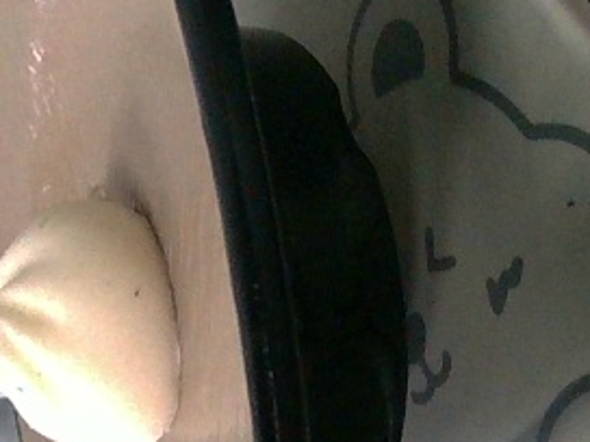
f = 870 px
### How far off is the bear drawing @ column 471, row 183 from whoever took this picture? Give it in centimetres.
14.7

### How far off is the tray @ column 536, row 202 from whoever took this picture? Give it in centimetres.
13.3

### How far off is the point at column 543, row 232 from whoever took this picture? Give it in centimetres.
13.3

### How far off is the plate @ column 66, row 72 from whoever took this picture? Give it in centimetres.
20.7

### How far off is the bun @ column 85, row 328 from whoever took this picture? Give it in centimetres.
16.7

